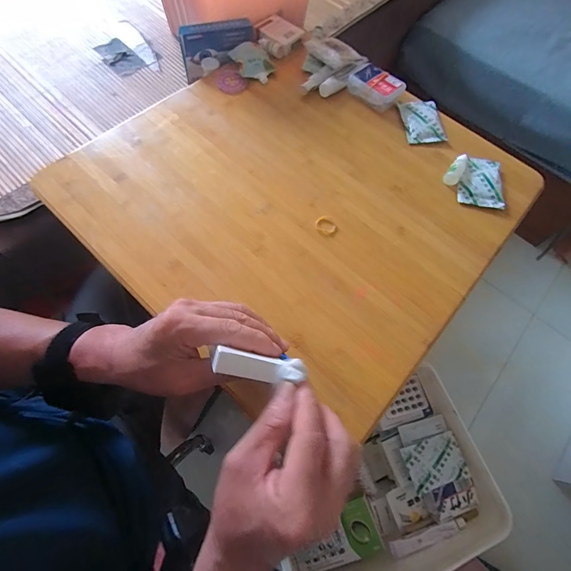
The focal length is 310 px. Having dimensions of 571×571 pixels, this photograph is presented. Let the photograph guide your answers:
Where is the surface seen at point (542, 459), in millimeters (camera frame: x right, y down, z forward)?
(757, 512, 907)

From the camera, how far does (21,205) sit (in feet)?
1.537

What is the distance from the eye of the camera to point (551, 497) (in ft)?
2.756

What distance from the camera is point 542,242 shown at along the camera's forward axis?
1110 mm

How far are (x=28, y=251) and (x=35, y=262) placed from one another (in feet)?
0.060

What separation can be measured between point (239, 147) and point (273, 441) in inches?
16.96

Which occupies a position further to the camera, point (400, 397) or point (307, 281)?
point (400, 397)

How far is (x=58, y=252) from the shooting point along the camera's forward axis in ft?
1.628

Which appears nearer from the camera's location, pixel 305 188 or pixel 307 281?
pixel 307 281

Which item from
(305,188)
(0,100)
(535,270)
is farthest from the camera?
(535,270)

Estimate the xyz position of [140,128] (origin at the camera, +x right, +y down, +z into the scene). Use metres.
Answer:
(-0.234, -0.252, 0.494)

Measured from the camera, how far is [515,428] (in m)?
1.034

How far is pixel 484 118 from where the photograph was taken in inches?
35.72

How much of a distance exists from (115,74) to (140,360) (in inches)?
24.48

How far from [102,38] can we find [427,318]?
837mm

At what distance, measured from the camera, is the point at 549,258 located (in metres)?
1.114

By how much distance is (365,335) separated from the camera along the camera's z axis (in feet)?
1.254

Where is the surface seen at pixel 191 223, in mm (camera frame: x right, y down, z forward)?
(-133, -87, 434)

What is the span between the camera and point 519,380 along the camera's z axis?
1.124 meters

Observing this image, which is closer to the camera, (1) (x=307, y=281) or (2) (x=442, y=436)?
(1) (x=307, y=281)

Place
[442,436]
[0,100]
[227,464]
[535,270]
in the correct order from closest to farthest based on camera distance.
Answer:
[227,464]
[442,436]
[0,100]
[535,270]

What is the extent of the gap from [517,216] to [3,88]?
3.064ft

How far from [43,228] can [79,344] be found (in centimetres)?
30.6
